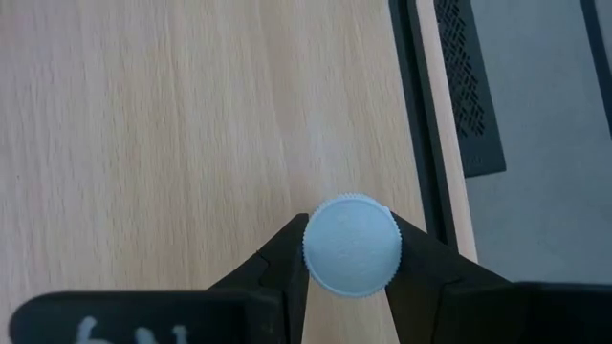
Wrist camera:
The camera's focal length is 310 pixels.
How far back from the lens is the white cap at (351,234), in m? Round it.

Approx. 0.08 metres.

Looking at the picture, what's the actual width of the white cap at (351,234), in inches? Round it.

Approx. 1 inch.

